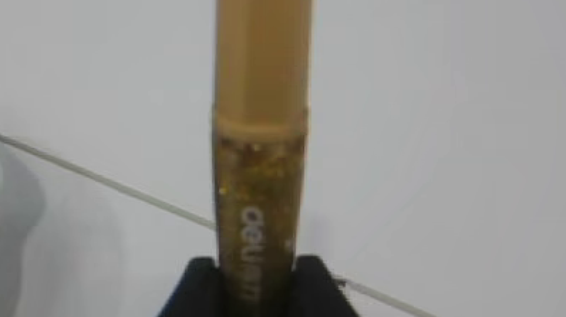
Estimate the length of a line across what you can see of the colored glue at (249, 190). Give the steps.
Real span ≈ 1.3 cm
Endpoints: (215, 190), (302, 192)
Span in pixels = √((302 − 215)² + (192 − 190)²) = 87 px
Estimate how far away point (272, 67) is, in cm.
9.2
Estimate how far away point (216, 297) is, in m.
0.101
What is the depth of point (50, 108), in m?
0.420
